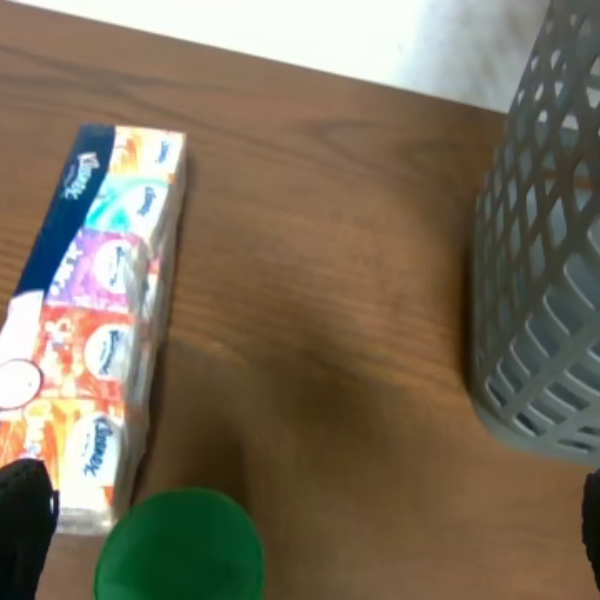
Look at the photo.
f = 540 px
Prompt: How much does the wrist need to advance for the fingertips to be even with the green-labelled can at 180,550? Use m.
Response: 0.077

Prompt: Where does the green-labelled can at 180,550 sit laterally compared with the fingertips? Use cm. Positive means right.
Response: -5.5

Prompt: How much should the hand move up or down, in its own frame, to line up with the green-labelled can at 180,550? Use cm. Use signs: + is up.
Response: -11.1

